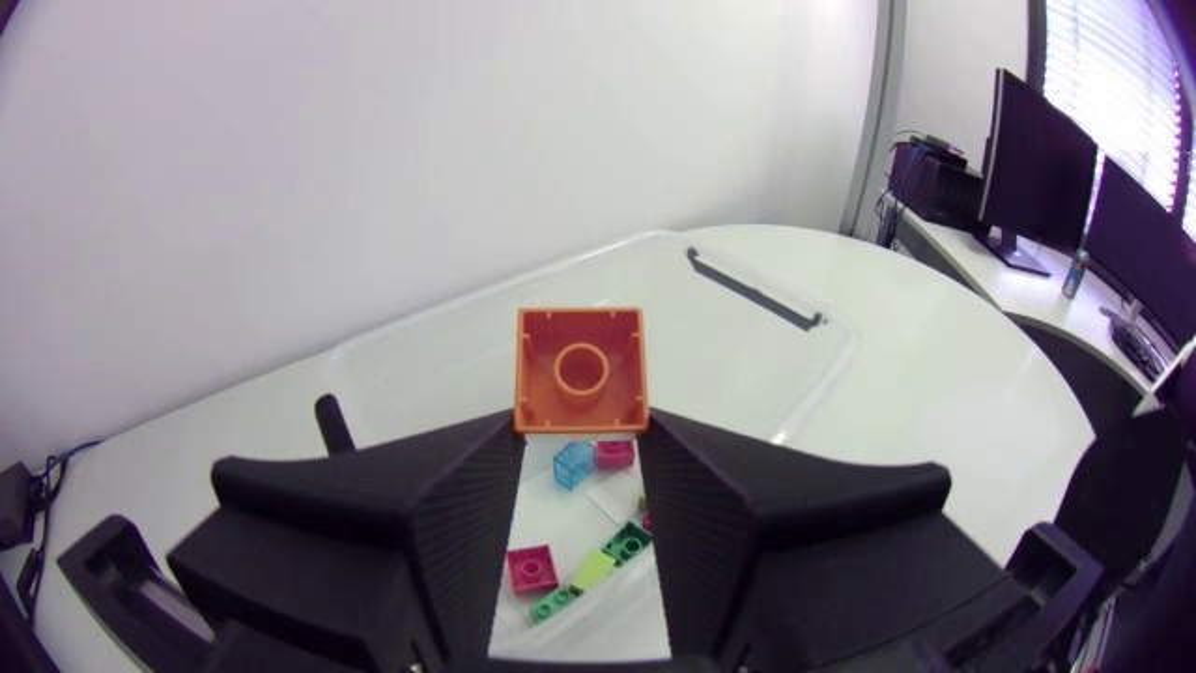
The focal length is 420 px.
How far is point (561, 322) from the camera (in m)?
0.111
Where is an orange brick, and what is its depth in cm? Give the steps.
Location: (582, 371)
Opposite edges: (516, 370), (643, 370)
Apparent size = 643 − 516 = 127 px
True size ≈ 3.3 cm
Depth = focal length × true size ÷ apparent size = 420 × 3.3 ÷ 127 = 10.9 cm
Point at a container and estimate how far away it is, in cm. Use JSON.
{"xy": [430, 341], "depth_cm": 24.0}
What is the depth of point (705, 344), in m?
0.339
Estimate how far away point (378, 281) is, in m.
0.490
